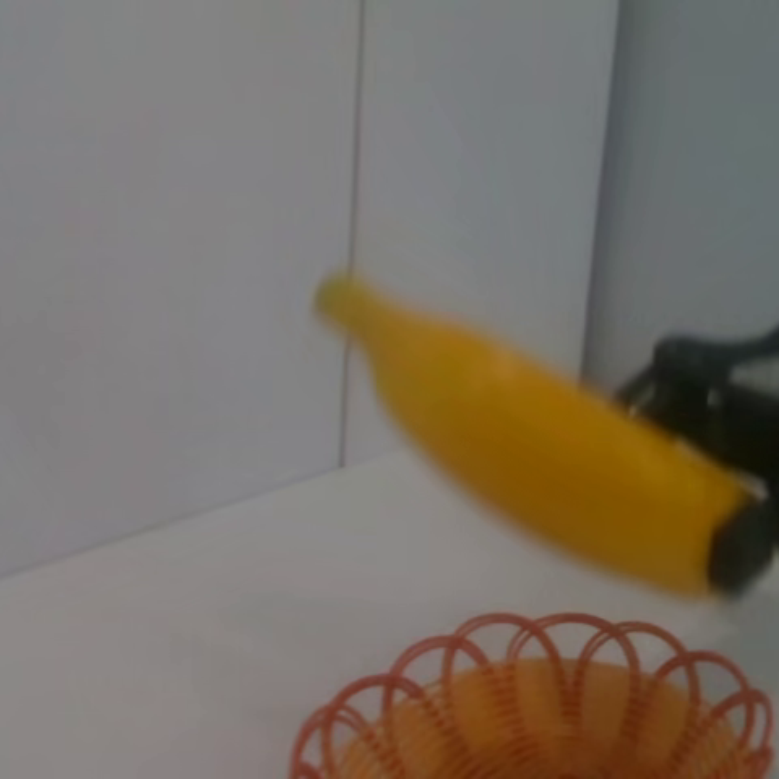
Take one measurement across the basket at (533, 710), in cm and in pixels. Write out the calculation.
Actual size ≈ 14.0 cm
Edges: (336, 697), (766, 697)
Apparent size = 766 - 336 = 430 px
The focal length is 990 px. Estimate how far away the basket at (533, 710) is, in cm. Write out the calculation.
Distance = focal length * actual size / apparent size = 990 * 14.0 / 430 = 32.2 cm
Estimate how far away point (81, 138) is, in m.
0.462
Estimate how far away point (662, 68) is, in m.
0.886
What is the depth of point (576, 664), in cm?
36.9
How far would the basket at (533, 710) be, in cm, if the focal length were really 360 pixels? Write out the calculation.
Distance = focal length * actual size / apparent size = 360 * 14.0 / 430 = 11.7 cm
